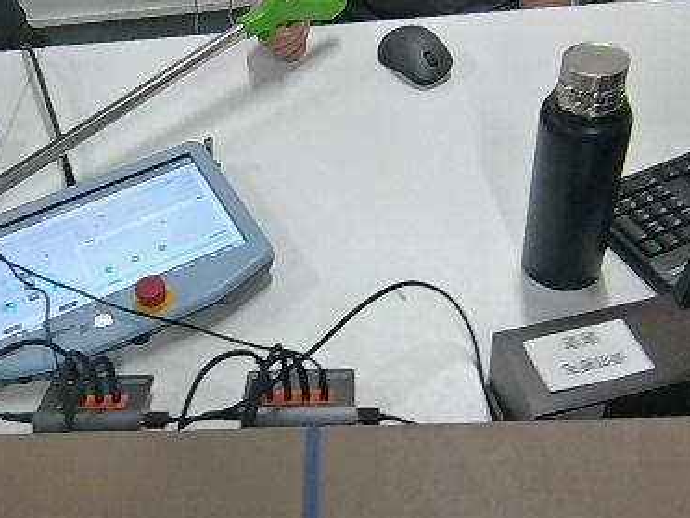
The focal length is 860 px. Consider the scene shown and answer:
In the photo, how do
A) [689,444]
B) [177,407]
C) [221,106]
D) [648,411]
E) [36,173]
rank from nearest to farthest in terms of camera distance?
1. [689,444]
2. [648,411]
3. [177,407]
4. [36,173]
5. [221,106]

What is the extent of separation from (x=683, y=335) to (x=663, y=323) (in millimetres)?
17

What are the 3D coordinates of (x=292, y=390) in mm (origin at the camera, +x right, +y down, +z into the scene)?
(-41, 101, 660)

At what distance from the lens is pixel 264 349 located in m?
0.761

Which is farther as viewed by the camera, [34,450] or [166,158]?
[166,158]

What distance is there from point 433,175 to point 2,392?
48.4 centimetres

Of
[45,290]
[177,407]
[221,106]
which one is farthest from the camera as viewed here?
[221,106]

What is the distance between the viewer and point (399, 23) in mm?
1174

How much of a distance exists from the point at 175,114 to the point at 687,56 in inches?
24.36

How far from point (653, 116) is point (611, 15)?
0.224 m

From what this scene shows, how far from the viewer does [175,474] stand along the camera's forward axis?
22.07 inches

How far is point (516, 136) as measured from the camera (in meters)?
0.968

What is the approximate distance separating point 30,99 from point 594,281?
70.6 centimetres

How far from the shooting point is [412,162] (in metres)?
0.941

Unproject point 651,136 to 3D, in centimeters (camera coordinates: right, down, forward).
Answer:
(33.0, -13.3, 96.0)

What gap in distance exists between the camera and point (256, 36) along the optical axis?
1024mm

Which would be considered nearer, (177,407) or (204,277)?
(177,407)

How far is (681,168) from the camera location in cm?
89.5

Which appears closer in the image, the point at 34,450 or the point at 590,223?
the point at 34,450

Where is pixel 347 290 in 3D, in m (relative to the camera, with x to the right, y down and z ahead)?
(0.002, 0.029, 0.810)

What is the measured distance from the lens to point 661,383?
2.135ft

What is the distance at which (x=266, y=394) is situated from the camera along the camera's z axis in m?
0.662

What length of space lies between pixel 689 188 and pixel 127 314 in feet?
1.812
